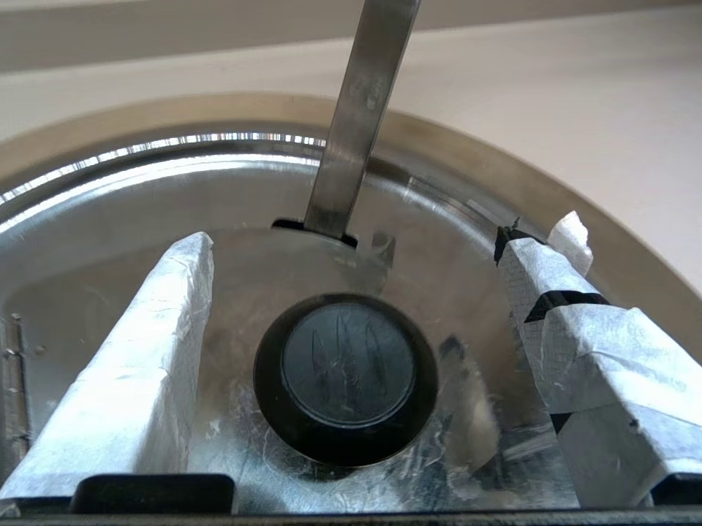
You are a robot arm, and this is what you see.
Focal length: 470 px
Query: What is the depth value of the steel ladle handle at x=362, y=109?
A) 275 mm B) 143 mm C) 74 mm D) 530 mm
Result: B)
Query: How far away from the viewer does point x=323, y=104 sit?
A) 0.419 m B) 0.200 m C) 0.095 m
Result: B)
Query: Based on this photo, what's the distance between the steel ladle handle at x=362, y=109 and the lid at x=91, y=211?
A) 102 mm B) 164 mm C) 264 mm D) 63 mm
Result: A)
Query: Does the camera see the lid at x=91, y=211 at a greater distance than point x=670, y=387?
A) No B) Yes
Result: B)
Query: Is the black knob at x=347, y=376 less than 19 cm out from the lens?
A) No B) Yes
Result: B)
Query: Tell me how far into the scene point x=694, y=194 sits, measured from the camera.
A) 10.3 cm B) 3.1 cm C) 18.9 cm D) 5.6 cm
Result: C)
